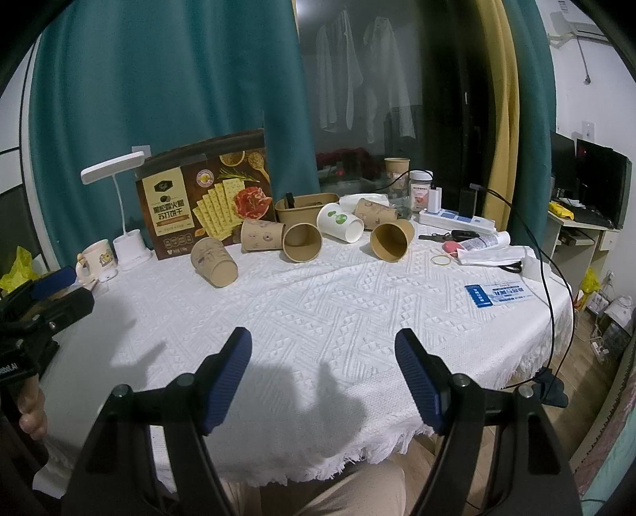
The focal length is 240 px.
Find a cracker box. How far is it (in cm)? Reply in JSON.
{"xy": [197, 190], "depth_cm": 48.4}
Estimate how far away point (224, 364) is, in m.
0.083
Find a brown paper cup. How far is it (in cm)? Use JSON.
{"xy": [213, 262], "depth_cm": 38.2}
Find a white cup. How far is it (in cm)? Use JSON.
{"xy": [336, 222], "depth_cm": 49.0}
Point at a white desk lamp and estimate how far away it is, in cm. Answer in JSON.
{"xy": [131, 249], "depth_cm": 52.0}
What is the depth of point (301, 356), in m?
0.267
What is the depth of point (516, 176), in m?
0.706
